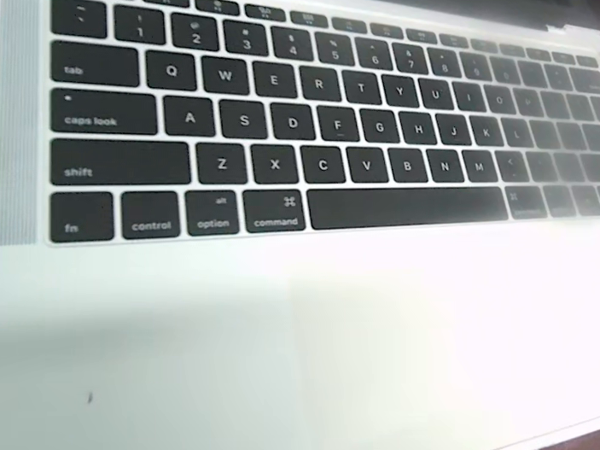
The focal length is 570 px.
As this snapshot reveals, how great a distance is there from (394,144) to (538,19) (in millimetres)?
139

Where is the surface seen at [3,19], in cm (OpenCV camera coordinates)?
(-9.4, -6.6, 23.4)

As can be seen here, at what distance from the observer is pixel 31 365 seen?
19.4 cm

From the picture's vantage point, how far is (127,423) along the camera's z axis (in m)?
0.19

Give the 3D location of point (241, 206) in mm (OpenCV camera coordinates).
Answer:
(-18, -7, 228)

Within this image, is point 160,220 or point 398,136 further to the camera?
point 398,136

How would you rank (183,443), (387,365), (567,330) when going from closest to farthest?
(183,443) → (387,365) → (567,330)

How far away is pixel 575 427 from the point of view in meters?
0.22

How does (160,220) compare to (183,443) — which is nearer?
(183,443)

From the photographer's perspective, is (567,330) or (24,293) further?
(567,330)

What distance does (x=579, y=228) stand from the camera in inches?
10.34

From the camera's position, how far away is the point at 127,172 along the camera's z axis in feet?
0.73

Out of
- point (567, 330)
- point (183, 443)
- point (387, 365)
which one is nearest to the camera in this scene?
point (183, 443)

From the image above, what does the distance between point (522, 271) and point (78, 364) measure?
16.8 centimetres

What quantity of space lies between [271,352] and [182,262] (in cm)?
4.1

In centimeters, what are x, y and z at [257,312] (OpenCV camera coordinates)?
(-1.2, 2.8, 21.3)

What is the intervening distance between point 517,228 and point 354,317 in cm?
9.1

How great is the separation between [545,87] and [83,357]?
0.801ft

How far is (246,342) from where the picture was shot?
0.21 meters

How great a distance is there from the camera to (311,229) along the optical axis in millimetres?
230

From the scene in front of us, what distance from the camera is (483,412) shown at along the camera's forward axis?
0.21 m

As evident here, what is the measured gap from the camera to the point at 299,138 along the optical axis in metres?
0.24

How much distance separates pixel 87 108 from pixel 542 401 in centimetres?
19.8
